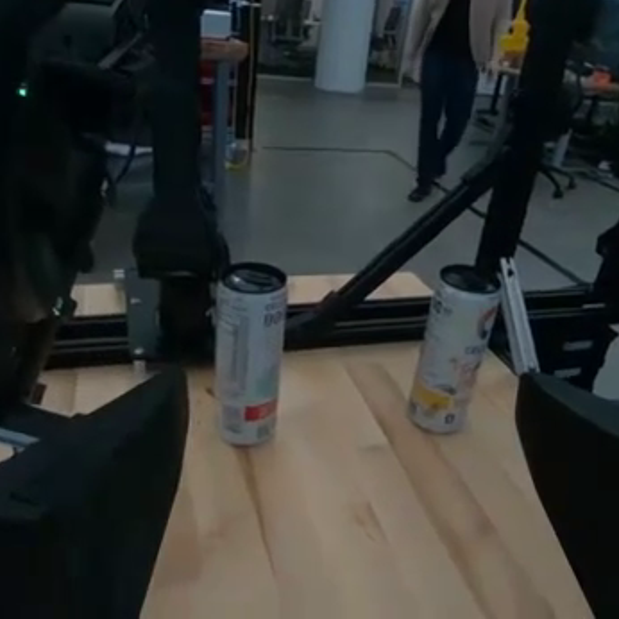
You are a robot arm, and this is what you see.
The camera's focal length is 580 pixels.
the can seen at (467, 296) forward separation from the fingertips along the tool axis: 37 cm.
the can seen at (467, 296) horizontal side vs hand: Right.
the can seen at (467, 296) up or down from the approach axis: Down.
